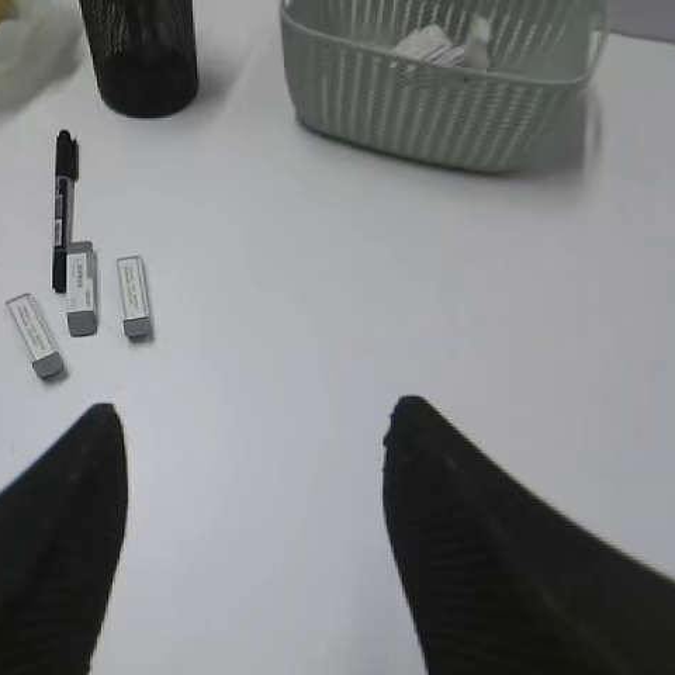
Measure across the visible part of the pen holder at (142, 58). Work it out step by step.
Physical span ≈ 7.1 cm
Opposite edges: (93, 61), (195, 53)
Apparent span = √((195 - 93)² + (61 - 53)²) = 102 px
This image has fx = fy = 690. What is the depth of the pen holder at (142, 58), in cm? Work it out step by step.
Depth = focal length × physical span / apparent span = 690 × 7.1 / 102 = 48.0 cm
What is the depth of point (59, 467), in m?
0.09
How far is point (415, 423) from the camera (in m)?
0.11
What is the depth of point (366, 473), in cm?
35.9
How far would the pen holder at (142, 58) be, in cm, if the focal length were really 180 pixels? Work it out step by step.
Depth = focal length × physical span / apparent span = 180 × 7.1 / 102 = 12.5 cm
